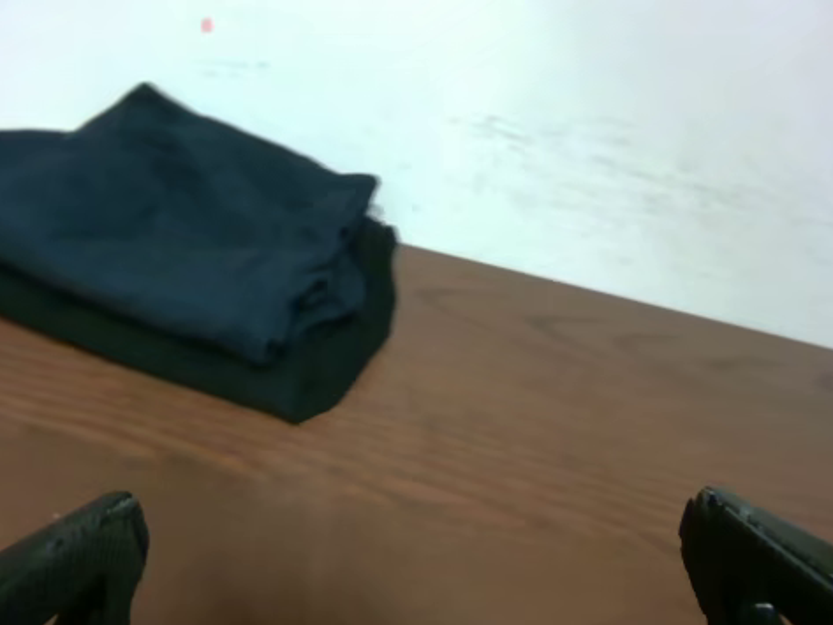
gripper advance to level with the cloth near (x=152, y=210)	13 in
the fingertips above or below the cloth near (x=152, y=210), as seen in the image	below
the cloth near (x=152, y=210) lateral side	left
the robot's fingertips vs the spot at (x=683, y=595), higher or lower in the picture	higher
